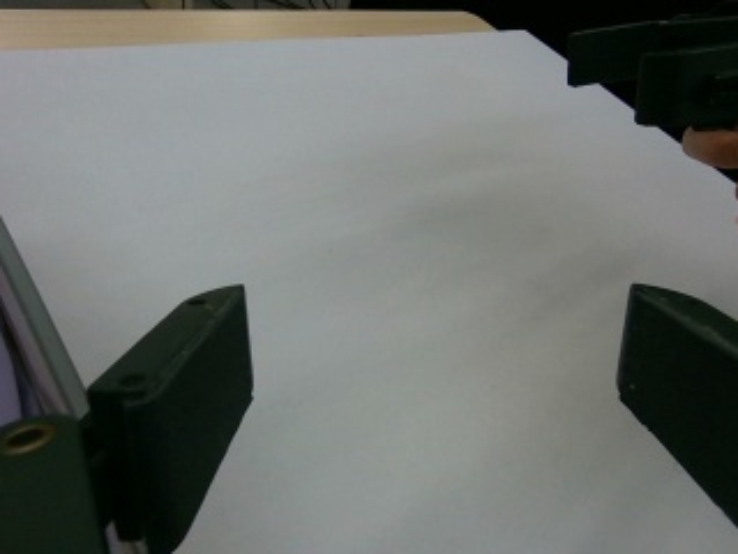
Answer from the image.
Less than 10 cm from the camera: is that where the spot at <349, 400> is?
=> Nope.
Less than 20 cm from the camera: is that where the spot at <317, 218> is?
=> Nope.
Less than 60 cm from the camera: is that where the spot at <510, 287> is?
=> Yep.
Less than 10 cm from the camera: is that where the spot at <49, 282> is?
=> Nope.
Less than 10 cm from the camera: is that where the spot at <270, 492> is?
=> Nope.
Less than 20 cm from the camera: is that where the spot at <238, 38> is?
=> Nope.
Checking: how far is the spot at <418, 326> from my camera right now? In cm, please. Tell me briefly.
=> The spot at <418, 326> sits about 28.5 cm away.
